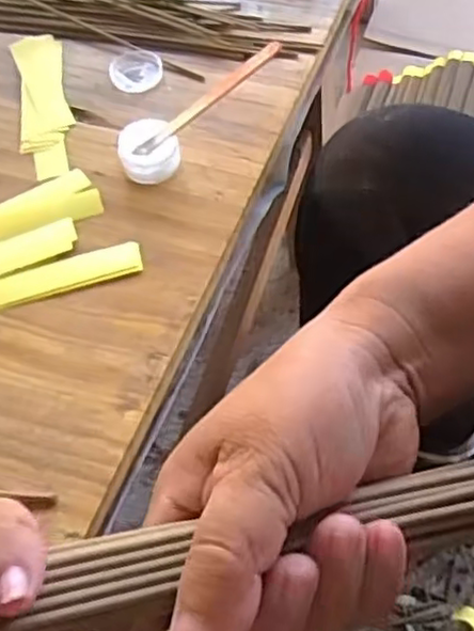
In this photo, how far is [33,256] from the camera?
0.42 metres

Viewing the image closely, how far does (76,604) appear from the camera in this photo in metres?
0.22

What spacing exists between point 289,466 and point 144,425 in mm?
163

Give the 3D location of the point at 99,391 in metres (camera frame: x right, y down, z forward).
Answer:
(-0.067, 0.035, 0.380)

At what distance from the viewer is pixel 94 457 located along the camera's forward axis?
1.189ft

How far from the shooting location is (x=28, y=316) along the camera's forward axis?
1.331ft

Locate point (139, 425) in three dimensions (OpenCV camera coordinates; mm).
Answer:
(-46, 50, 371)

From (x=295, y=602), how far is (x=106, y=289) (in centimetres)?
23.3

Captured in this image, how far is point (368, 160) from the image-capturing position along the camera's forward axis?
16.25 inches

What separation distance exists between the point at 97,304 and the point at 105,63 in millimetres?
210

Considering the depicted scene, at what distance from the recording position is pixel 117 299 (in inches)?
16.01

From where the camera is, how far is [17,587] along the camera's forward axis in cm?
20.6

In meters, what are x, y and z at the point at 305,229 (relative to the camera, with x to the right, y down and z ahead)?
(0.046, -0.058, 0.467)

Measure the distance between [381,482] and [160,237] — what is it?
8.92 inches

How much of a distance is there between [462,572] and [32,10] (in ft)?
2.10

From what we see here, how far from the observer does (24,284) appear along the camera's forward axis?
41.6cm

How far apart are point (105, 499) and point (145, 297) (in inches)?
4.19

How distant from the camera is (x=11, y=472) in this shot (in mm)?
363
